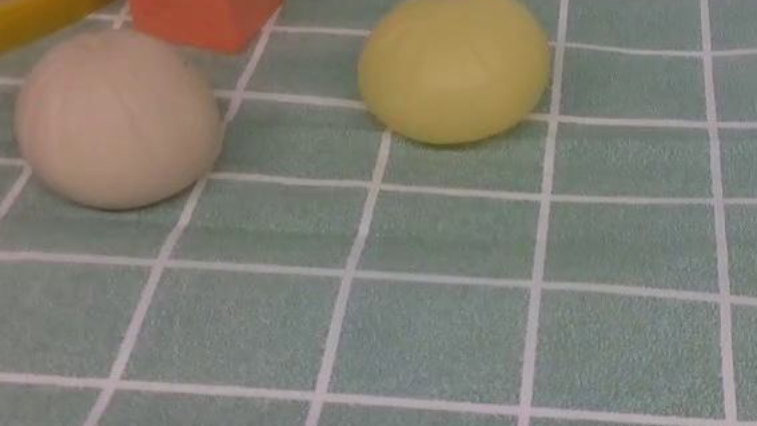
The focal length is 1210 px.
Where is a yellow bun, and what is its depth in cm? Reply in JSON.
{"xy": [455, 62], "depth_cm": 32.2}
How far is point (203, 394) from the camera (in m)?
0.271
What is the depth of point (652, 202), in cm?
31.3
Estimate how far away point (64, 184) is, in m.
0.311
